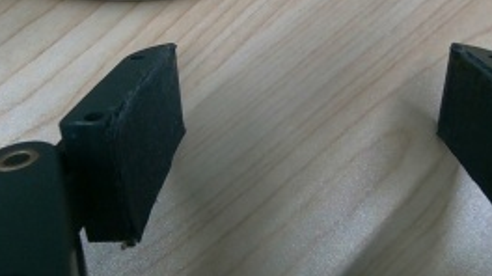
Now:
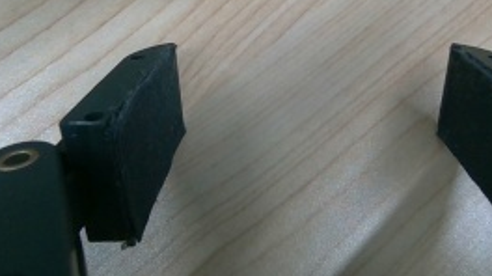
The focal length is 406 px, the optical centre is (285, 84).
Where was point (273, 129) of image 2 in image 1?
[212, 161]
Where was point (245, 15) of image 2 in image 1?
[188, 40]
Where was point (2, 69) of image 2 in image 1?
out of view
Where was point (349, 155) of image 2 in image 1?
[290, 187]
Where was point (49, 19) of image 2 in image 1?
out of view
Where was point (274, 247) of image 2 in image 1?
out of view
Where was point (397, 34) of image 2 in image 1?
[345, 57]
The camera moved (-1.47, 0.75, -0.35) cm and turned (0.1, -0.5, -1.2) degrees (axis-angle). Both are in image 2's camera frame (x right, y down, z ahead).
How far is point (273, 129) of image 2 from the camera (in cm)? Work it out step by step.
Match in image 1: (212, 161)
Lens distortion: small
Corrected for the turn = (212, 161) rotated by (-0.1, 0.5, 1.2) degrees = (214, 160)
Shift in x = 214 - 273 = -59 px
Pixels from centre = 214 - 285 = -71 px
Depth = (focal length · move right - pixels from centre · move ahead) / shift = (406 · (-1.47) - (-71) · (-0.35)) / (-59) = (-596.82 - 24.85) / (-59) = -621.67 / (-59) = 10.5 cm
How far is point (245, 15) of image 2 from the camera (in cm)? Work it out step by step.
Match in image 1: (188, 40)
Lens distortion: small
Corrected for the turn = (188, 40) rotated by (-0.1, 0.5, 1.2) degrees = (193, 39)
Shift in x = 193 - 245 = -52 px
Pixels from centre = 193 - 285 = -92 px
Depth = (focal length · move right - pixels from centre · move ahead) / shift = (406 · (-1.47) - (-92) · (-0.35)) / (-52) = (-596.82 - 32.2) / (-52) = -629.02 / (-52) = 12.1 cm
